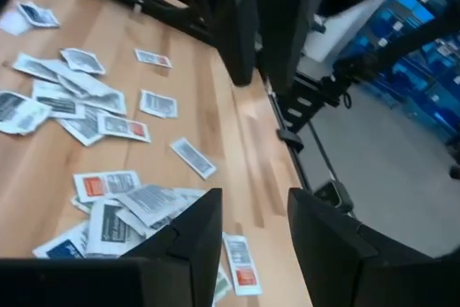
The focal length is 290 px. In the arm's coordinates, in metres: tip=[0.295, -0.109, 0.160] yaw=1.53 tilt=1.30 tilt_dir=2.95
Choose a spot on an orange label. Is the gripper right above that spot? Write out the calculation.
Orange label: at (245, 273)
Spot straight below the gripper: below the picture
Error right in the picture ≈ 0.095 m
Error up in the picture ≈ 0.082 m
Picture right, in the arm's axes = (cos(yaw), sin(yaw)) = (cos(1.53), sin(1.53)) = (0.041, 0.999)
Picture up, in the arm's axes = (-sin(yaw), cos(yaw)) = (-0.999, 0.041)
Move = error right × picture right + error up × picture up = 0.095 × (0.041, 0.999) + 0.082 × (-0.999, 0.041) = (-0.078, 0.098) m
Goal = tip + move = (0.295, -0.109) + (-0.078, 0.098) = (0.217, -0.011) m
Distance to move = √((-0.078)² + 0.098²) = 0.125 m
Lined up (within 0.02 m)? 0.125 ≥ 0.02, so no
